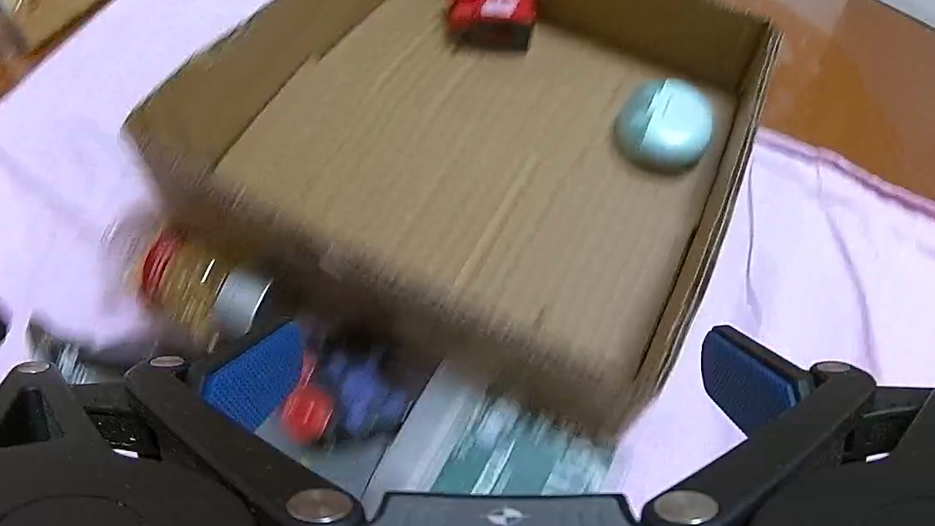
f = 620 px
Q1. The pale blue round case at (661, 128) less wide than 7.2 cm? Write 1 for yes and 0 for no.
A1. 1

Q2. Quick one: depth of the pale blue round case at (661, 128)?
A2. Approx. 32 cm

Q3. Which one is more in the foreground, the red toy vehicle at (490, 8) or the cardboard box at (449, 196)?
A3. The cardboard box

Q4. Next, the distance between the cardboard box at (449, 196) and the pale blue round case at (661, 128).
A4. Approx. 12 cm

